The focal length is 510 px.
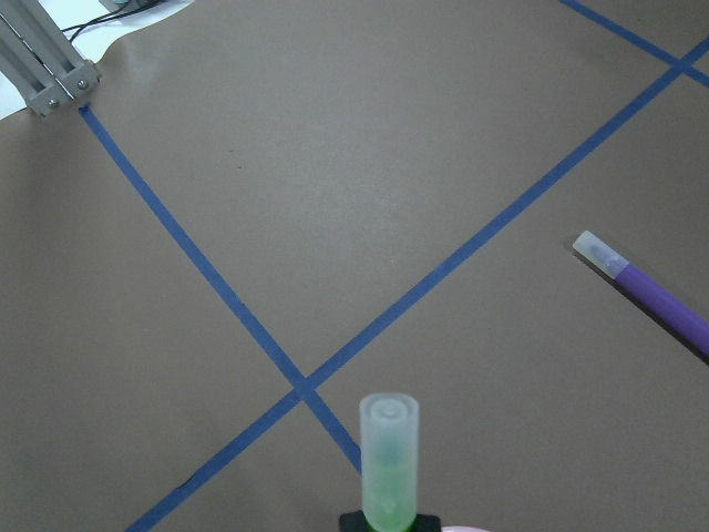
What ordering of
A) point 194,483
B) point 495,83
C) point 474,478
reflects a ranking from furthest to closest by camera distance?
point 495,83, point 194,483, point 474,478

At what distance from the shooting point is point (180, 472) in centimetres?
33.7

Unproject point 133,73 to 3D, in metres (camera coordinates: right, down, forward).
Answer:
(-0.216, -0.190, 0.502)

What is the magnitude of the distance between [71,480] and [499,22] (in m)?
0.501

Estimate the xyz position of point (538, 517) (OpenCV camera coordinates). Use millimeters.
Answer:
(107, 144, 298)

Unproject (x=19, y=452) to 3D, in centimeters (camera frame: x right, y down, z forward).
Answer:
(-23.4, 12.9, 35.8)

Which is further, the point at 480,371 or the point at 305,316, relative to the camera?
the point at 305,316

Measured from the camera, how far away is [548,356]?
33.6cm

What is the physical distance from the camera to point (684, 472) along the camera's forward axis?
297 mm

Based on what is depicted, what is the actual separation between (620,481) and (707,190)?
8.57 inches

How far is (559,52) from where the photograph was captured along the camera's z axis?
441 mm

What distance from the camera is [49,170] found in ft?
1.525

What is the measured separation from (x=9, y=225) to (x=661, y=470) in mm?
524

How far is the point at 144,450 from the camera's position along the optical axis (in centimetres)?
34.6

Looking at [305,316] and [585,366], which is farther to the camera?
[305,316]

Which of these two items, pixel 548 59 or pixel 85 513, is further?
pixel 548 59

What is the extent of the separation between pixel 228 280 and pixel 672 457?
0.314m

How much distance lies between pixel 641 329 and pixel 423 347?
142 mm

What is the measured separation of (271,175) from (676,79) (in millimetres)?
337

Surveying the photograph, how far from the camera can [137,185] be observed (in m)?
0.443

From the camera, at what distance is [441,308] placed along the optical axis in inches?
14.15

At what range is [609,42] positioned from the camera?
17.24 inches

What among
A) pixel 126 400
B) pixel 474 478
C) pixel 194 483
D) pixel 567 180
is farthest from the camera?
pixel 567 180
